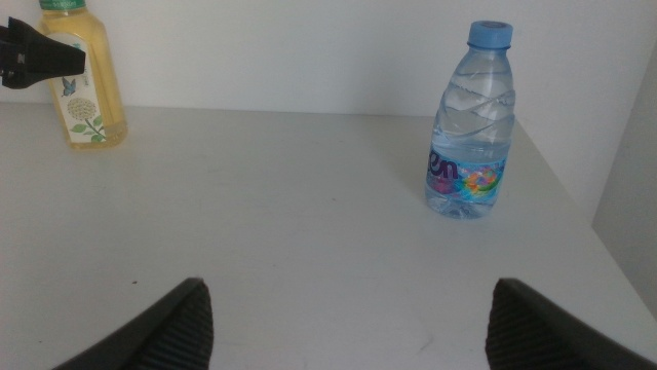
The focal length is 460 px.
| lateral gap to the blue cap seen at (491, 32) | right: 112 mm |
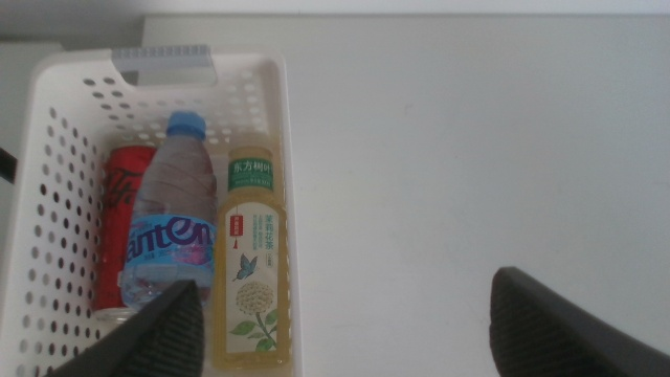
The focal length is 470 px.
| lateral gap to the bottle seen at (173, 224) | left: 117 mm |
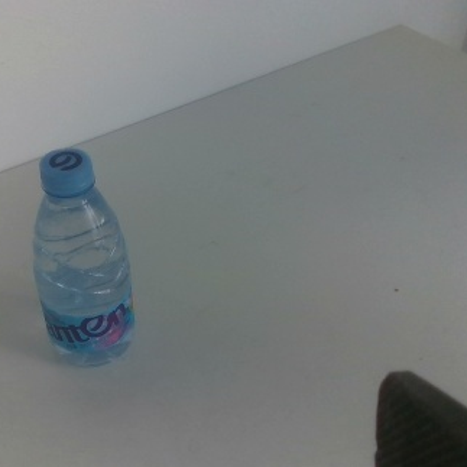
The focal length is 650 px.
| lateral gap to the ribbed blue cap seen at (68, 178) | left: 59 mm |
